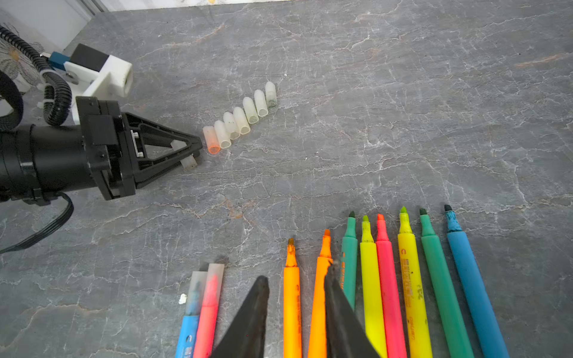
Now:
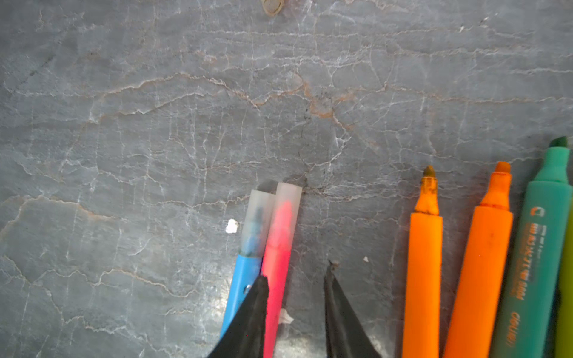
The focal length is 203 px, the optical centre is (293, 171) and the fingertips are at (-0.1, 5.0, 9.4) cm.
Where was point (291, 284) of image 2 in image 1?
[219, 331]
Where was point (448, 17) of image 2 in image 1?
[299, 153]
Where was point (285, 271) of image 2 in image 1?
[214, 321]
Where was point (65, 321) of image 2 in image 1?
out of view
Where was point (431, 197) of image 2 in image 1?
[290, 256]
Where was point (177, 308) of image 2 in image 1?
out of view
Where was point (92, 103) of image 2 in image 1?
[94, 231]
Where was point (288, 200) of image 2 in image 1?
[215, 274]
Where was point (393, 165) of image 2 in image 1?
[276, 240]
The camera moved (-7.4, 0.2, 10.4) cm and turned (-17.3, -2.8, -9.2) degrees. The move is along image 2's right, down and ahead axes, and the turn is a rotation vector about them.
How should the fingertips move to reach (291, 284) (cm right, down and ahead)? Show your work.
In image 1: (219, 331)
Lens distortion: small
Without the rotation = (219, 331) rotated by (17.3, 2.8, 9.2) degrees = (224, 237)
Parallax in x = 224 − 291 = -67 px
Pixels from centre = 224 − 293 = -69 px
Depth = (focal length × move right − pixels from centre × move ahead) ÷ parallax = (203 × (-7.4) − (-69) × 10.4) ÷ (-67) = (-1502.2 − (-717.6)) ÷ (-67) = -784.6 ÷ (-67) = 11.7 cm
Right of the camera ≈ -0.2 cm
Down from the camera ≈ 6.1 cm
Offset = (right, down, depth) − fingertips = (-0.2, 6.1, 11.7) − (-0.1, 5.0, 9.4) = (-0.1, 1.1, 2.3) cm
Between the fingers? no
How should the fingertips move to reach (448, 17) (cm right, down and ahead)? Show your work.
In image 1: (299, 153)
Lens distortion: small
Without the rotation = (299, 153) rotated by (17.3, 2.8, 9.2) degrees = (318, 90)
Parallax in x = 318 − 448 = -130 px
Pixels from centre = 318 − 293 = 25 px
Depth = (focal length × move right − pixels from centre × move ahead) ÷ parallax = (203 × (-7.4) − 25 × 10.4) ÷ (-130) = (-1502.2 − 260) ÷ (-130) = -1762.2 ÷ (-130) = 13.6 cm
Right of the camera ≈ 10.4 cm
Down from the camera ≈ -9.8 cm
Offset = (right, down, depth) − fingertips = (10.4, -9.8, 13.6) − (-0.1, 5.0, 9.4) = (10.5, -14.8, 4.2) cm
Between the fingers? no
